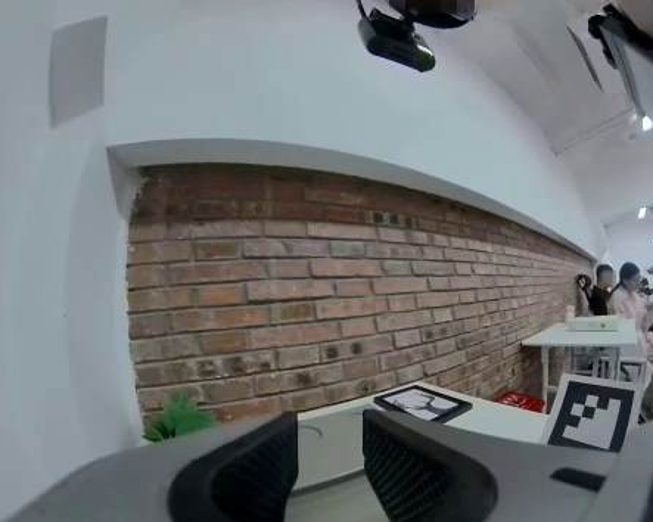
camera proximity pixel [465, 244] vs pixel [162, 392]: Pixel [162, 392]
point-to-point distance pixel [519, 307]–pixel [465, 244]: 56.9cm
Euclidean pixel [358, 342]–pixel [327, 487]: 43.0cm
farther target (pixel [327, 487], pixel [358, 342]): Pixel [358, 342]
